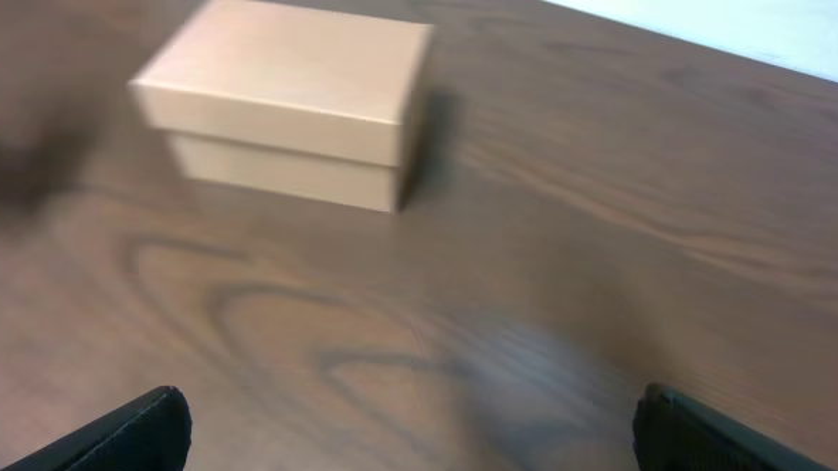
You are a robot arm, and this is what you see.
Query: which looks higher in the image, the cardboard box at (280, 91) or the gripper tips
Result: the cardboard box at (280, 91)
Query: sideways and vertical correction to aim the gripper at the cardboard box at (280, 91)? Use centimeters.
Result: left 9.2; up 4.1
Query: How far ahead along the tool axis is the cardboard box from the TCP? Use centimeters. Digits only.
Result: 27.1
